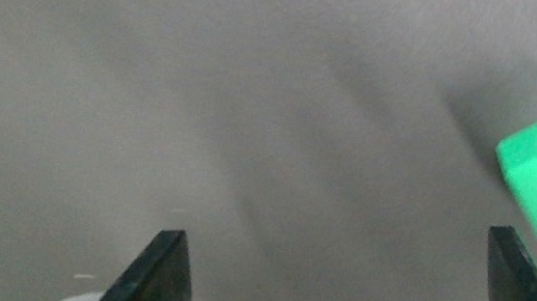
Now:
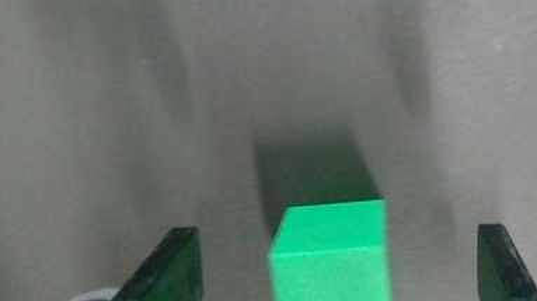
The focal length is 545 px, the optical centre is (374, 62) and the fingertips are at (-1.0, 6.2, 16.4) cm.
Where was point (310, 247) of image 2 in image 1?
out of view
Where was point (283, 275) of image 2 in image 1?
[530, 181]
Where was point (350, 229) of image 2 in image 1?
out of view
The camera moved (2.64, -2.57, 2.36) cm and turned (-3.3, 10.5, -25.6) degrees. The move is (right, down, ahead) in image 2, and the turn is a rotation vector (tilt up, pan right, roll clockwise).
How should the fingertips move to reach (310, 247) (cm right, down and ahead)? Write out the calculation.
Match in image 1: out of view, so can't triangulate
Depth by eye ≈ 16.4 cm
Right of the camera = (x − centre x) × depth / focal length = (310 − 374) × 16.4 / 545 = -1.9 cm
Down from the camera = (y − centre y) × depth / focal length = (247 − 62) × 16.4 / 545 = 5.6 cm
Offset = (right, down, depth) − fingertips = (-1.9, 5.6, 16.4) − (-1.0, 6.2, 16.4) = (-0.9, -0.6, 0.0) cm
Would the fingertips close on that exact spot? yes
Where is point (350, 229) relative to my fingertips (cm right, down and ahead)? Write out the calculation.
Match in image 1: out of view, so can't triangulate
Depth by eye ≈ 17.0 cm
Right of the camera = (x − centre x) × depth / focal length = (350 − 374) × 17.0 / 545 = -0.7 cm
Down from the camera = (y − centre y) × depth / focal length = (229 − 62) × 17.0 / 545 = 5.2 cm
Offset = (right, down, depth) − fingertips = (-0.7, 5.2, 17.0) − (-1.0, 6.2, 16.4) = (0.3, -1.0, 0.6) cm
Would the fingertips close on that exact spot? maybe
